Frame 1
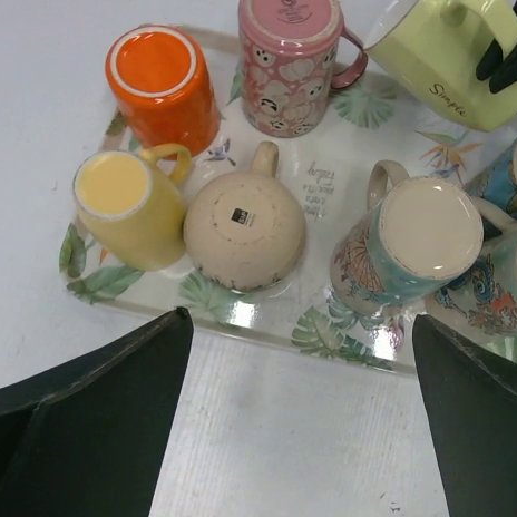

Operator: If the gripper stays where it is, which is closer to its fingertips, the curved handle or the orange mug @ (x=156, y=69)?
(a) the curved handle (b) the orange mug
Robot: a
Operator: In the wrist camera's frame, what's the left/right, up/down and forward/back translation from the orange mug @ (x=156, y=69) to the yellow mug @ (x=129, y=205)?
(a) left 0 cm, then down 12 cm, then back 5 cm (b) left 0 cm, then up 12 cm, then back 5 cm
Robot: a
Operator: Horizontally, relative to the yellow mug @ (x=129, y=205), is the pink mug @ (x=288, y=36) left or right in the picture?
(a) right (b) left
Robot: a
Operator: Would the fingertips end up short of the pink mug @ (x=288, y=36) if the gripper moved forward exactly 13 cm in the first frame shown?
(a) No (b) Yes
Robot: b
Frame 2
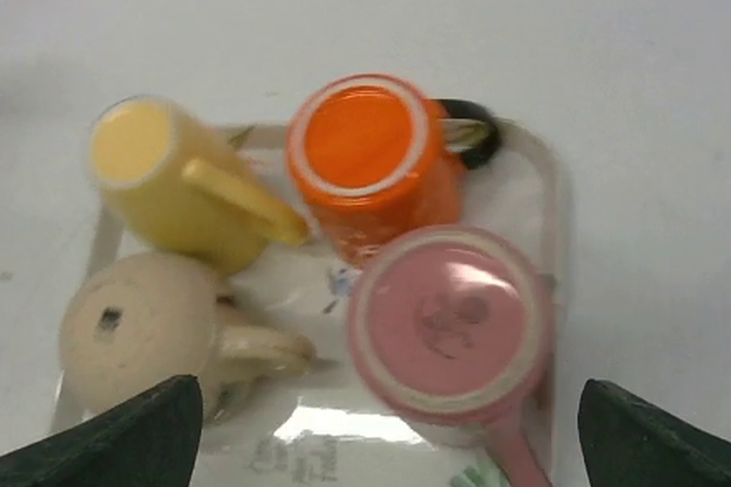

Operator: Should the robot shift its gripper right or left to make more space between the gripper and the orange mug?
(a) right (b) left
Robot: a
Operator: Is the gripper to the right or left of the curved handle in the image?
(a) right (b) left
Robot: a
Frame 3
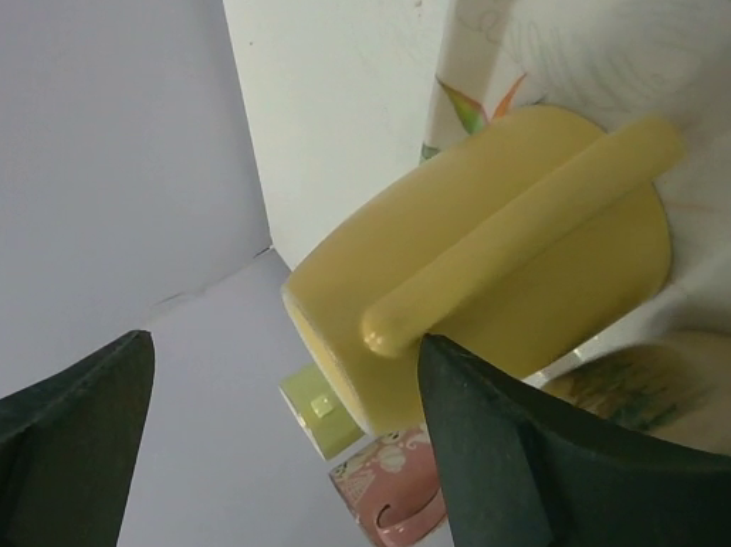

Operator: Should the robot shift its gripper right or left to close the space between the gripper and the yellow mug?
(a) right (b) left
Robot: a
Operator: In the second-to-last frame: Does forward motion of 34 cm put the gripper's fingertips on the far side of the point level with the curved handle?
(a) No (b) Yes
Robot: b
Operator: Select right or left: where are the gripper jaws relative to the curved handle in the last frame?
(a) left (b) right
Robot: a
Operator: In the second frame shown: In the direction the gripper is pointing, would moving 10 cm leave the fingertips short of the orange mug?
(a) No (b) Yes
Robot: b
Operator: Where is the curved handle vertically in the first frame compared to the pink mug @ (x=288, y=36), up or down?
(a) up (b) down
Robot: b
